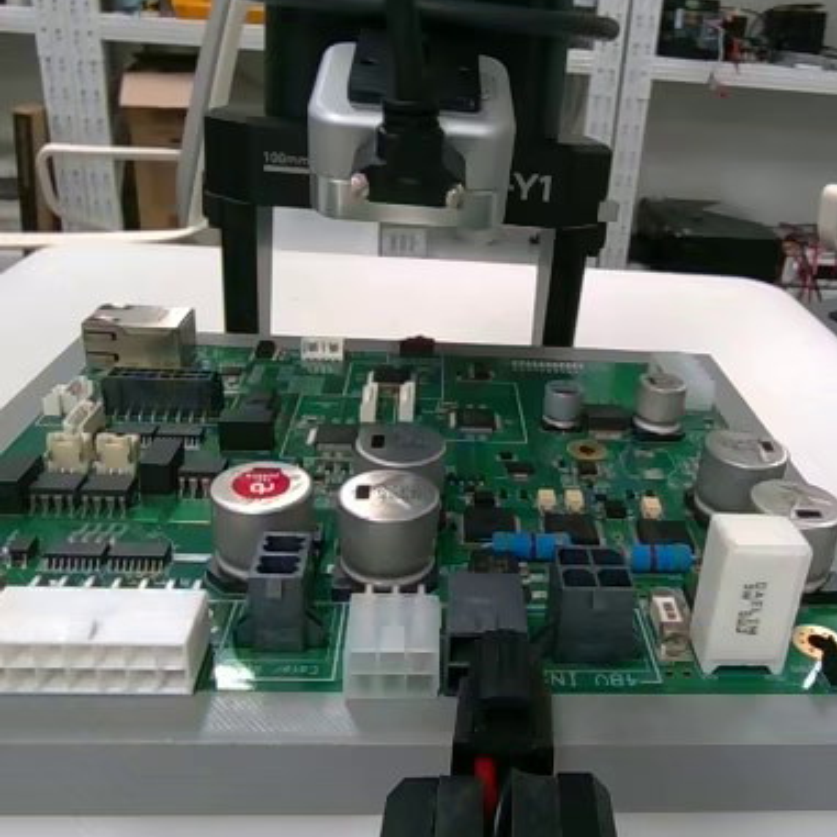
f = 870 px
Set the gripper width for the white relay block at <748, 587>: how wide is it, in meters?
about 0.016 meters
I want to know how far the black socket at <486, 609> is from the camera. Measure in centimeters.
about 13.6 centimeters
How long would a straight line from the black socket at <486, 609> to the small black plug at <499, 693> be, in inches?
about 0.9 inches
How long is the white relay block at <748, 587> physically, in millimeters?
about 25 millimeters
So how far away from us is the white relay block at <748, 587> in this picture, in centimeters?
about 13.3 centimeters
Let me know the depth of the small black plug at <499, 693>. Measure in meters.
about 0.114 meters
